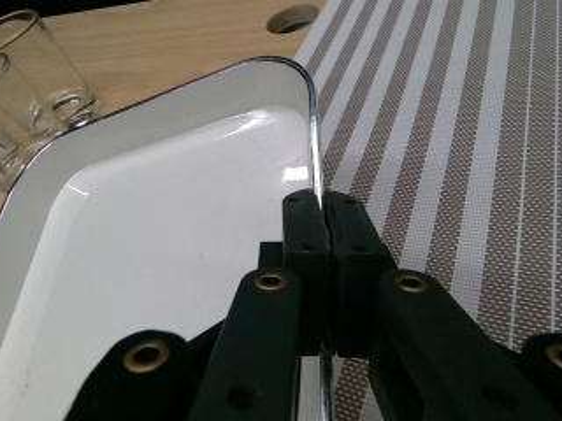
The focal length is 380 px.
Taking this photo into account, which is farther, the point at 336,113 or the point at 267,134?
the point at 336,113

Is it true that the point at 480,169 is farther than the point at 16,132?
No

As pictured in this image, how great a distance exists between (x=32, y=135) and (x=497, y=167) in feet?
0.929

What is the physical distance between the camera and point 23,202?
0.725ft

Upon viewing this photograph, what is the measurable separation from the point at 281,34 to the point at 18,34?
0.199m

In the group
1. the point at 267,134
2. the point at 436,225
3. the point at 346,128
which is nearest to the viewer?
the point at 436,225

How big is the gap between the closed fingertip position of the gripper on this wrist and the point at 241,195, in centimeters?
8.3

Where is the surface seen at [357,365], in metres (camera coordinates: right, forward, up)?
(0.030, 0.149, -0.061)

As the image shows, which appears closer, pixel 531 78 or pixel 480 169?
pixel 480 169

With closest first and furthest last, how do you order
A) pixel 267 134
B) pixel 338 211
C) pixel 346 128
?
1. pixel 338 211
2. pixel 267 134
3. pixel 346 128

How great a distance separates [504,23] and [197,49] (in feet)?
0.841

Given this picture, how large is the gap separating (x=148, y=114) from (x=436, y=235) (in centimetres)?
16.7

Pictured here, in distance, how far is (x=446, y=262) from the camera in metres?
0.166

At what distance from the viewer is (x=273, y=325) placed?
0.061m

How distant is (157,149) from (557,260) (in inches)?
8.32

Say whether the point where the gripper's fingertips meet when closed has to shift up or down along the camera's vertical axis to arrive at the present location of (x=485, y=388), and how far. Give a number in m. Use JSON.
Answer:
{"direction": "down", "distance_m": 0.016}

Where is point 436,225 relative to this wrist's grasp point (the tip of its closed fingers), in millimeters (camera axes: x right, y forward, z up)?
(62, 66, 0)

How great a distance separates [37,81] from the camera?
29.7cm

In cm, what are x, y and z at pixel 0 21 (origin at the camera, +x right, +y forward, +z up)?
(-23.0, 31.4, 15.5)

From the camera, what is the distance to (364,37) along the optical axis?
0.291m

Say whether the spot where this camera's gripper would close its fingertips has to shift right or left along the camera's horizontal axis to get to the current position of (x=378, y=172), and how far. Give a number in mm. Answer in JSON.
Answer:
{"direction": "right", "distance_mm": 42}

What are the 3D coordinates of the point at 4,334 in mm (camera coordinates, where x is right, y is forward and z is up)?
(-143, 199, -64)

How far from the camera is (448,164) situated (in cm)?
19.6

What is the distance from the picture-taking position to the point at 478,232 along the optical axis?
0.169 meters

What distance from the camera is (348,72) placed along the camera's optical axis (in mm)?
270

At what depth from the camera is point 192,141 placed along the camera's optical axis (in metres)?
0.223

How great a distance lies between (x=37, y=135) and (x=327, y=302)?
25.9 centimetres
